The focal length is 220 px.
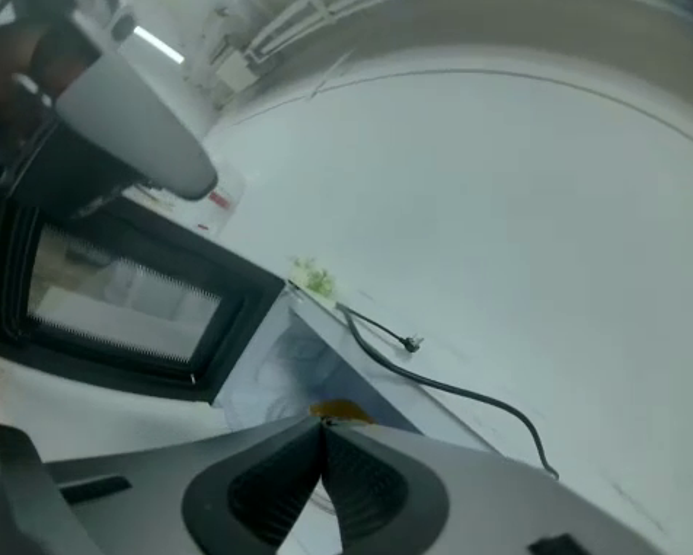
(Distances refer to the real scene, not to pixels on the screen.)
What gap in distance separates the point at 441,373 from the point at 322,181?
35.13 inches

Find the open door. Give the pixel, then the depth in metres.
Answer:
[117, 303], 0.170 metres

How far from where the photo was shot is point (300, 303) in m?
0.295

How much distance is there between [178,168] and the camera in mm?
80

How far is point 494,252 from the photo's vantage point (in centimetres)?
50.7

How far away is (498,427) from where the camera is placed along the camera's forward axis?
0.329m

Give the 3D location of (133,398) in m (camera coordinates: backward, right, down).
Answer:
(-0.188, -0.287, 0.157)

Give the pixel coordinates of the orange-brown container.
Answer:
(338, 411)

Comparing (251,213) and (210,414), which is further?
(251,213)

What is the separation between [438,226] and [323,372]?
501mm

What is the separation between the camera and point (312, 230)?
2.825ft

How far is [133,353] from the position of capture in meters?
0.191

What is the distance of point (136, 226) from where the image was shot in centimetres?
15.8

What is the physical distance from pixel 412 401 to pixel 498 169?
0.720 meters

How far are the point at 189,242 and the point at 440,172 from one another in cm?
73.9

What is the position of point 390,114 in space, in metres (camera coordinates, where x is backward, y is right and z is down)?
(-0.945, 0.223, -0.779)

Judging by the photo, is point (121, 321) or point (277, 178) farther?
point (277, 178)

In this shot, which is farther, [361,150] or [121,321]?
[361,150]

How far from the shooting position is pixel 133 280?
0.177 meters
